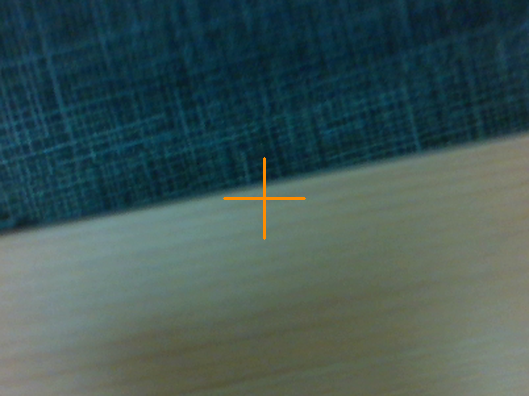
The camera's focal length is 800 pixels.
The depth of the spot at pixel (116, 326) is 140 mm.
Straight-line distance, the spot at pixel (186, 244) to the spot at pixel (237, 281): 11 mm.
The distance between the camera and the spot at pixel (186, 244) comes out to 141 mm.
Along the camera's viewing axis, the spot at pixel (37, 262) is 139 mm out.
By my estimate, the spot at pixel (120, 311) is 140 mm from the camera.
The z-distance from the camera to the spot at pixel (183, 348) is 141 mm.
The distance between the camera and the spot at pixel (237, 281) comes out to 140 mm.
